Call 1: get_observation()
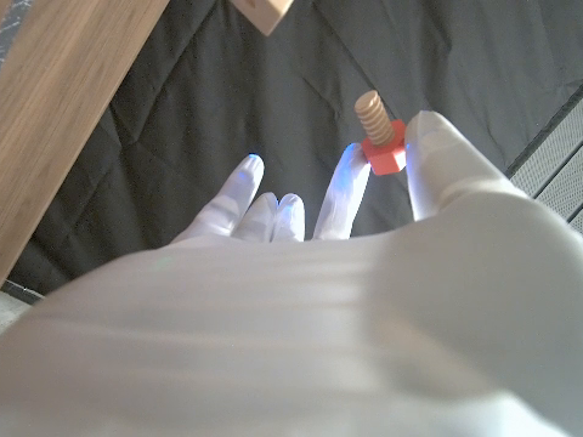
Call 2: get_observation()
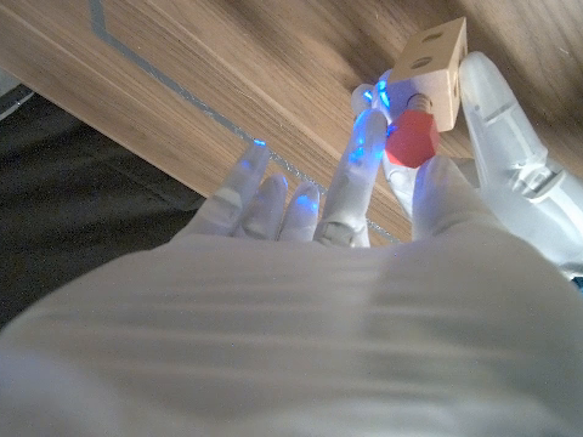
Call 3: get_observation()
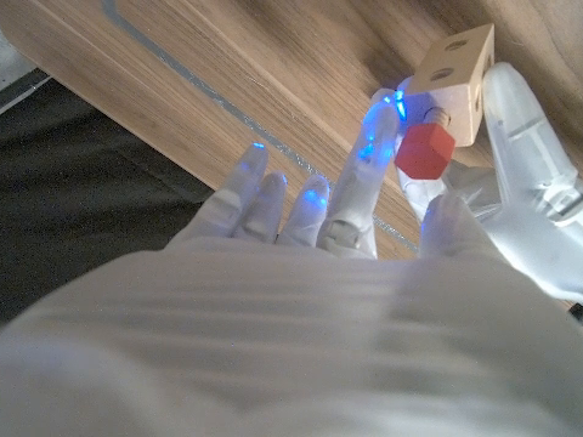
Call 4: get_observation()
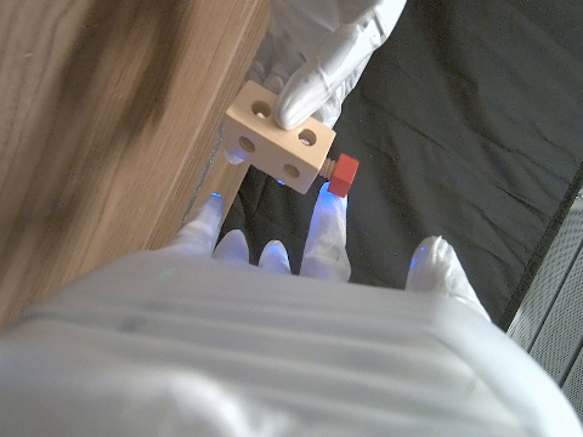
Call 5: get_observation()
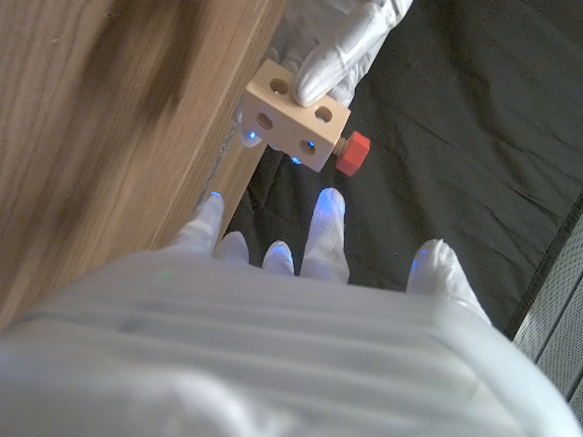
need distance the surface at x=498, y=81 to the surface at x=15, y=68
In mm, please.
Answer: About 923 millimeters, straight-line.
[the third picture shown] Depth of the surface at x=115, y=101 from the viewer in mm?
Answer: About 500 millimeters from the camera.
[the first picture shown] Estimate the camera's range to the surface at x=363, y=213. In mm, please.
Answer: Depth: 653 millimeters.
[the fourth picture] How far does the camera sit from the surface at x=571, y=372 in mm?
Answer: It's about 1136 millimeters away.
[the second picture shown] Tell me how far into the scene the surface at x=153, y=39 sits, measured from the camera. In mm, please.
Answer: 340 millimeters or so.
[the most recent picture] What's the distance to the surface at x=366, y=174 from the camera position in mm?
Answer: It's about 717 millimeters away.
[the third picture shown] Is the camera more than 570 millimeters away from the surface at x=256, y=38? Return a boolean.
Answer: false
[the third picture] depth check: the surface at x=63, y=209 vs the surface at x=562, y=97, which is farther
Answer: The surface at x=63, y=209, by depth.
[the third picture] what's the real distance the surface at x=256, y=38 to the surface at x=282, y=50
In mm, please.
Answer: That's roughly 30 millimeters.
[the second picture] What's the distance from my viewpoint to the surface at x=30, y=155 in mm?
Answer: About 505 millimeters from the camera.
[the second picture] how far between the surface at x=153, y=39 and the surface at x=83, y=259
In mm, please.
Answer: It comes to 374 millimeters.
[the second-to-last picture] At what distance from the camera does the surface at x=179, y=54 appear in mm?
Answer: I'd estimate 275 millimeters.
